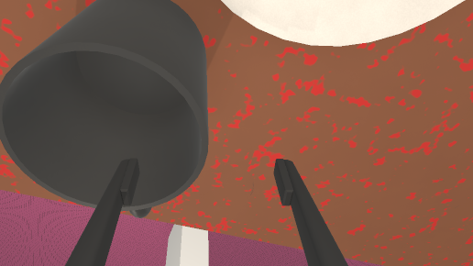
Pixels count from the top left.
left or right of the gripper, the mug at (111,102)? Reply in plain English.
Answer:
To reach the mug at (111,102), the hand has to go left.
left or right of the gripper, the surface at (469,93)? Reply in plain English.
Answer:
To reach the surface at (469,93), the hand has to go right.
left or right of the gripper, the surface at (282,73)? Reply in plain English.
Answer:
To reach the surface at (282,73), the hand has to go right.
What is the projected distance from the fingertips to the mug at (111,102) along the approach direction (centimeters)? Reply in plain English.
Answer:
Depth-wise, along the approach, the mug at (111,102) lies in front of the fingers by 11.2 cm.
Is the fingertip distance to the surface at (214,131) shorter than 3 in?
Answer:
no
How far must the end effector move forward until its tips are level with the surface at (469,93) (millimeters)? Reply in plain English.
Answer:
In the gripper's forward direction, the gap from the tips to the surface at (469,93) measures 118 mm.
